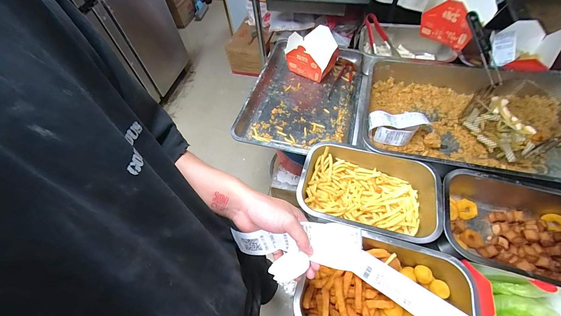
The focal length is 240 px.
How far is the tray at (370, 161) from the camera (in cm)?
60.3
